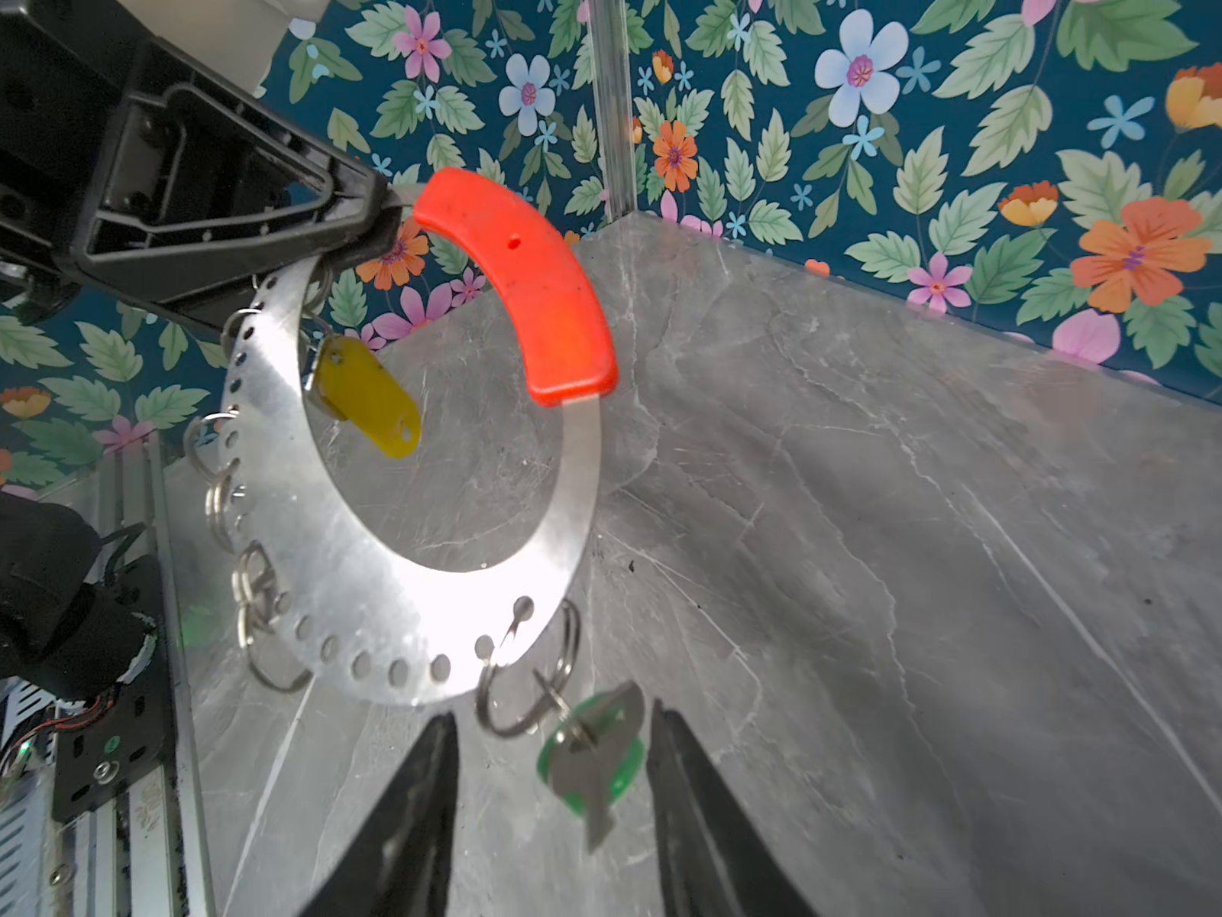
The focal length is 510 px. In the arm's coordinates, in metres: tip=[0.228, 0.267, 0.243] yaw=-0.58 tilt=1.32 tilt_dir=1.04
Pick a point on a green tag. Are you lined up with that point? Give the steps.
Green tag: pixel (627, 766)
Going straight down, the gripper lands at: (546, 736)
Gap right in the image ≈ 0.014 m
Gap up in the image ≈ -0.005 m
Image right, in the arm's axes = (cos(yaw), sin(yaw)) = (cos(-0.58), sin(-0.58)) = (0.836, -0.548)
Image up, in the arm's axes = (-sin(yaw), cos(yaw)) = (0.548, 0.836)
Move = gap right × image right + gap up × image up = 0.014 × (0.836, -0.548) + (-0.005) × (0.548, 0.836) = (0.009, -0.012) m
Target = tip + move = (0.228, 0.267) + (0.009, -0.012) = (0.237, 0.255) m
Distance to move = √(0.009² + (-0.012)²) = 0.015 m
Lined up (within 0.02 m)? 0.015 < 0.02, so yes
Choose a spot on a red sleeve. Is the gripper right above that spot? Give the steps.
Red sleeve: pixel (528, 277)
Going straight down, the gripper lands at: (546, 736)
Gap right in the image ≈ 0.008 m, after correcting for the viewing angle (in raw pixels, the point is left of the landing spot)
Gap up in the image ≈ 0.061 m
Image right, in the arm's axes = (cos(yaw), sin(yaw)) = (cos(-0.58), sin(-0.58)) = (0.836, -0.548)
Image up, in the arm's axes = (-sin(yaw), cos(yaw)) = (0.548, 0.836)
Move = gap right × image right + gap up × image up = 0.008 × (0.836, -0.548) + 0.061 × (0.548, 0.836) = (0.040, 0.047) m
Target = tip + move = (0.228, 0.267) + (0.040, 0.047) = (0.268, 0.314) m
Distance to move = √(0.040² + 0.047²) = 0.062 m
Lined up (within 0.02 m)? 0.062 ≥ 0.02, so no
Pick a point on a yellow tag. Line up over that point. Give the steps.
Yellow tag: pixel (370, 398)
Going straight down, the gripper lands at: (546, 736)
Gap right in the image ≈ -0.054 m
Gap up in the image ≈ 0.096 m
Image right, in the arm's axes = (cos(yaw), sin(yaw)) = (cos(-0.58), sin(-0.58)) = (0.836, -0.548)
Image up, in the arm's axes = (-sin(yaw), cos(yaw)) = (0.548, 0.836)
Move = gap right × image right + gap up × image up = -0.054 × (0.836, -0.548) + 0.096 × (0.548, 0.836) = (0.007, 0.110) m
Target = tip + move = (0.228, 0.267) + (0.007, 0.110) = (0.235, 0.377) m
Distance to move = √(0.007² + 0.110²) = 0.110 m
Already lined up (within 0.02 m)? 0.110 ≥ 0.02, so no
